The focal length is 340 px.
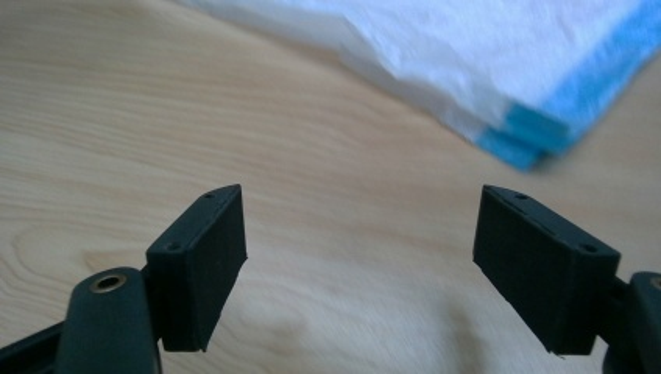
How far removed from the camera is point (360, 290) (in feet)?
0.406

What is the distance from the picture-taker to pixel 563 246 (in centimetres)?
6.7

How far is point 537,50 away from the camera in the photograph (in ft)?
0.695

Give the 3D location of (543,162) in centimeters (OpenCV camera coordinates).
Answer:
(9.8, -1.1, 15.5)

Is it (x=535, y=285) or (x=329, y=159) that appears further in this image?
(x=329, y=159)

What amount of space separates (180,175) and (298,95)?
8.4 cm

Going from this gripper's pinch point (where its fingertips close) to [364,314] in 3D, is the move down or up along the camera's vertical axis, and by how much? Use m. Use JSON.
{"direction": "down", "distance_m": 0.038}

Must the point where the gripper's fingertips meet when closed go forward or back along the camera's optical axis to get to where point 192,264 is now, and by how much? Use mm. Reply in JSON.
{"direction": "back", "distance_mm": 47}

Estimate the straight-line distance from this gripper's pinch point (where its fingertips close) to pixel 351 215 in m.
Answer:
0.034

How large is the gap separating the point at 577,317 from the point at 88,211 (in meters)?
0.192

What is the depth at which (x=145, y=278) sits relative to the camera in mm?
65

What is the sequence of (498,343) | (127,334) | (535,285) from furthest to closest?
(498,343) > (535,285) > (127,334)

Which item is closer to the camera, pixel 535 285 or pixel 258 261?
pixel 535 285

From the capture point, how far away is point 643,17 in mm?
221

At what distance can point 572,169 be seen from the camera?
15.1cm

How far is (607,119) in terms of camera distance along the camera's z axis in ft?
0.555

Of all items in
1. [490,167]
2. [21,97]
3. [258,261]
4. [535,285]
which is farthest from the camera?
[21,97]

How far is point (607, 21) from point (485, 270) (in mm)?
232

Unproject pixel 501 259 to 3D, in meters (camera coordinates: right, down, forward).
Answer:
(0.044, 0.019, 0.087)

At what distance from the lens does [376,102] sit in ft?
0.647

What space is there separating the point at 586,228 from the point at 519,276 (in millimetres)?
76

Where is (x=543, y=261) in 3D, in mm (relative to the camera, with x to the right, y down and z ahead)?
(46, 16, 72)

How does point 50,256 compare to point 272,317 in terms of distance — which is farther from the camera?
point 50,256

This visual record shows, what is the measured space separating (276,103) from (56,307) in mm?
143

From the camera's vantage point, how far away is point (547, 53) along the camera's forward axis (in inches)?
8.18

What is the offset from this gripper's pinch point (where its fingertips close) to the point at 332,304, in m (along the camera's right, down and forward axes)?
(-0.008, 0.036, 0.009)

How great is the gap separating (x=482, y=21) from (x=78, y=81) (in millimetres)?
302
